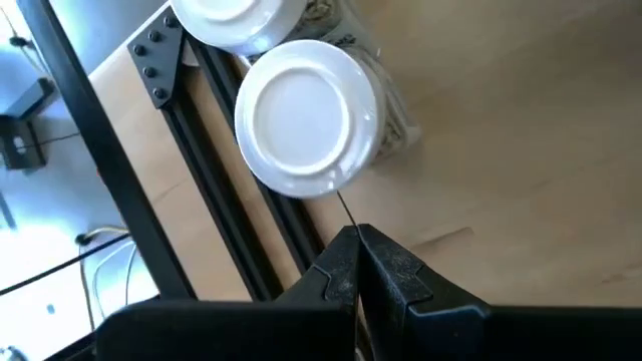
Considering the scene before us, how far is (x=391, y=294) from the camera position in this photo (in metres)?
0.067

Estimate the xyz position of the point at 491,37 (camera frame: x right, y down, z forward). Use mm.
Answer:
(85, -74, 163)

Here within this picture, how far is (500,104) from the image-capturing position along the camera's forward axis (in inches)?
6.56

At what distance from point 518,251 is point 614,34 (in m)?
0.132

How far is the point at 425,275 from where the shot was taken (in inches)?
2.71

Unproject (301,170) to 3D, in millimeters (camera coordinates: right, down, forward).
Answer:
(-6, -3, 94)

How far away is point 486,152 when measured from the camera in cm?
17.3

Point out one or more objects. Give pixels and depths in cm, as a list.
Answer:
- round white plastic jar cap (305, 114): 9.1 cm
- black metal rail (236, 217): 27.3 cm

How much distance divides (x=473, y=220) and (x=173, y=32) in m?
0.265

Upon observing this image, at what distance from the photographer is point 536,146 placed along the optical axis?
0.538 ft

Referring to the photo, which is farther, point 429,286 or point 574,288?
point 574,288

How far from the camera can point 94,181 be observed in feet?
4.723

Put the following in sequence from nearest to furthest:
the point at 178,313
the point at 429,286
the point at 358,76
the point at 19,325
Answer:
1. the point at 178,313
2. the point at 429,286
3. the point at 358,76
4. the point at 19,325

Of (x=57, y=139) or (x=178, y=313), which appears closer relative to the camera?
(x=178, y=313)

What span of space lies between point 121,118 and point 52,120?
5.205 feet

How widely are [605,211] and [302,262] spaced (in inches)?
7.93

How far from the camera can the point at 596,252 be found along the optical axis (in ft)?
0.655

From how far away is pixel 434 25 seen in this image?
17.1cm
